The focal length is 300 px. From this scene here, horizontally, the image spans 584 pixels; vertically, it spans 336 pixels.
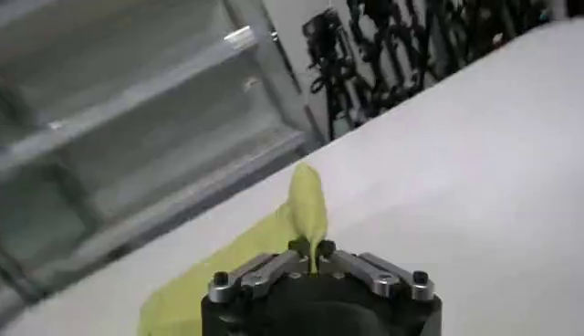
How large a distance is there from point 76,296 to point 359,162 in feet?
1.66

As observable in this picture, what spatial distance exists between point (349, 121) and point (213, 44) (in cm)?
67.7

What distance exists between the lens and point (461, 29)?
1.27 meters

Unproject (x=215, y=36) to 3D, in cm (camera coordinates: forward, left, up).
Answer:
(130.0, 33.5, 58.9)

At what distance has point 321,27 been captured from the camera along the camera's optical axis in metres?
1.07

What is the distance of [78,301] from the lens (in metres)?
0.46

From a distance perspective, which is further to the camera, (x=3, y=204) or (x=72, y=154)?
(x=72, y=154)

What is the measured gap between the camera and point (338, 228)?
33.3 centimetres

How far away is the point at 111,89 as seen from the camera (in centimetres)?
123.4

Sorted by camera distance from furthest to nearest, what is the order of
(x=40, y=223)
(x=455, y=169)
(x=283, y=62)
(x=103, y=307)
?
(x=40, y=223) → (x=283, y=62) → (x=103, y=307) → (x=455, y=169)

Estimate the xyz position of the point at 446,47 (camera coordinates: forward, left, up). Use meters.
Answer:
(1.293, -0.665, 0.540)

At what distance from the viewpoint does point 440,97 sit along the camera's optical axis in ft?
1.81

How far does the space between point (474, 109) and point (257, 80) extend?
1019 millimetres

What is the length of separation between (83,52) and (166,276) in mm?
1186

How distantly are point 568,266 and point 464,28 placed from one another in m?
1.38

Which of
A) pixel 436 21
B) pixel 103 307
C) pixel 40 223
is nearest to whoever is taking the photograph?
pixel 103 307

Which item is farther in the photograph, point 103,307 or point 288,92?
point 288,92

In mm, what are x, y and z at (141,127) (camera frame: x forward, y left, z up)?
(1256, 633, 187)

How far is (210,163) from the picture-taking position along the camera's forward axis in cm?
124.9

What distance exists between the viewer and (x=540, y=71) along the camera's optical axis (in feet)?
1.49

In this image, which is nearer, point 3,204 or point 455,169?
point 455,169

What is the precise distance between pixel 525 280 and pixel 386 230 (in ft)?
0.39

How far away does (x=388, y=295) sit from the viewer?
13.4 centimetres
